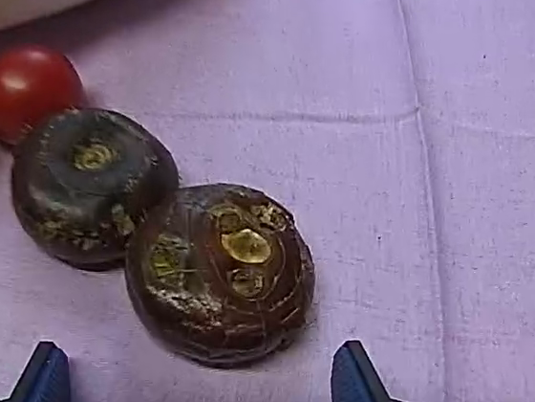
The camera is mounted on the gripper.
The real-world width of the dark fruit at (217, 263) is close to 4.1 cm.
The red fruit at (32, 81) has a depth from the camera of 15.6 cm.
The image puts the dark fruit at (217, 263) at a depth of 12.2 cm.
